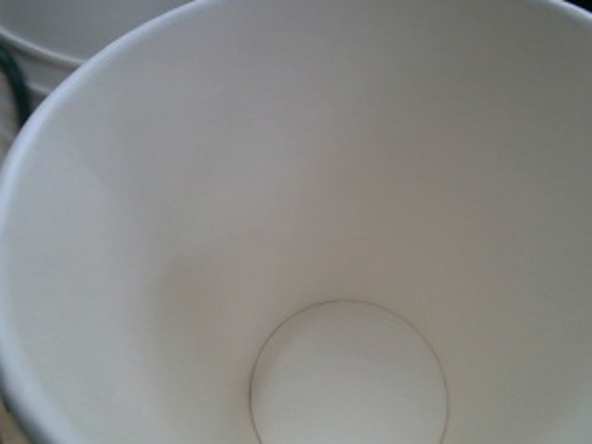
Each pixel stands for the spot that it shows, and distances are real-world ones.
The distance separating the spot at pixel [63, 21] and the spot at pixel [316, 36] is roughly 4 in.
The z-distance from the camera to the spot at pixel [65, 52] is 7 in.
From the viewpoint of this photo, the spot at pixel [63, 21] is 6 in away.
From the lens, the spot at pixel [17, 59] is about 7 in away.
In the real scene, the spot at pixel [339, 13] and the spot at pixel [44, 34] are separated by 5 in, point to point.
